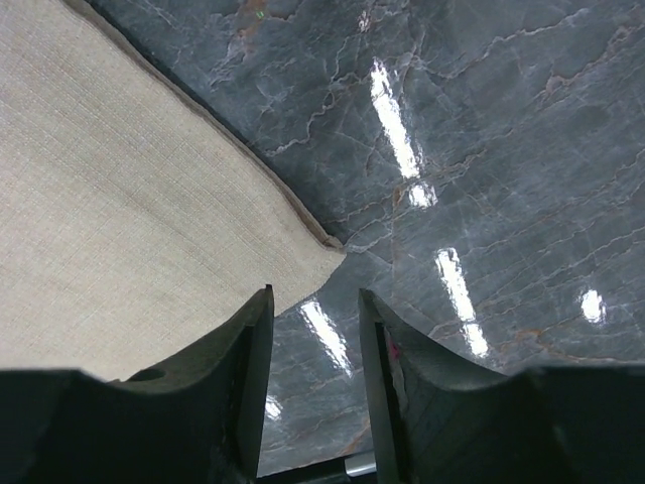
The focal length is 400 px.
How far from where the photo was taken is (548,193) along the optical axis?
168mm

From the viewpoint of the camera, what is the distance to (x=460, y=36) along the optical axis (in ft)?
0.437

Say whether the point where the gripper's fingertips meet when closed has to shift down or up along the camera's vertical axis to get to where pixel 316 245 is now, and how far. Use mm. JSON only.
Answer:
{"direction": "up", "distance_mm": 20}

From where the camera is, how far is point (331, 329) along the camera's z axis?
0.212 meters

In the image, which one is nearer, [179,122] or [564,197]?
[179,122]

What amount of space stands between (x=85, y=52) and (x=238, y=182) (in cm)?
6.8

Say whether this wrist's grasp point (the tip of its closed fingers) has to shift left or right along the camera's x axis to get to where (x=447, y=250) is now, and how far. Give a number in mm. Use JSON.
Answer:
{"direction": "right", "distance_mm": 61}

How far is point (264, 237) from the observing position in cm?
17.8

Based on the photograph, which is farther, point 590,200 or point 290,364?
point 290,364

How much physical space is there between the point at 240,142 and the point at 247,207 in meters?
0.028

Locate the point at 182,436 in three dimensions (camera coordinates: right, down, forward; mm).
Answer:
(-19, 27, 54)

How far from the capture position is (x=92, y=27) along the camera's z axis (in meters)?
0.129

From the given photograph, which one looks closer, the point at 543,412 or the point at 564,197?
the point at 543,412

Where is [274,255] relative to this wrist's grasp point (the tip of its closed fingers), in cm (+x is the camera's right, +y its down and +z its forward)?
(-1.9, -1.5, 3.4)

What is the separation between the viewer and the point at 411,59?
137 mm

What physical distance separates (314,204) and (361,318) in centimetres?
5.5

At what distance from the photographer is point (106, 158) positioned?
0.155 meters

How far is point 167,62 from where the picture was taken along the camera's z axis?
0.136 metres

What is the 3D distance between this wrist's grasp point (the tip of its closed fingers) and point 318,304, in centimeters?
5.3

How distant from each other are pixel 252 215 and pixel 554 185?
13.0 centimetres

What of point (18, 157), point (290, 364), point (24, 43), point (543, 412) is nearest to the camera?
point (543, 412)

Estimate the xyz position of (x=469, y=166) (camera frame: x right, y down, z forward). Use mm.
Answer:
(61, -31, 160)

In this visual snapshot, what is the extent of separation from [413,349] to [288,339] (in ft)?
0.446

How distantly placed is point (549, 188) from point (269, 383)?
0.182m

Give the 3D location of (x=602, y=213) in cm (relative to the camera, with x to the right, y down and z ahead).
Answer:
(12.6, -1.3, 17.5)

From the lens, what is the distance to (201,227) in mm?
174

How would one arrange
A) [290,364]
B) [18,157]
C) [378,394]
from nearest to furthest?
[378,394]
[18,157]
[290,364]
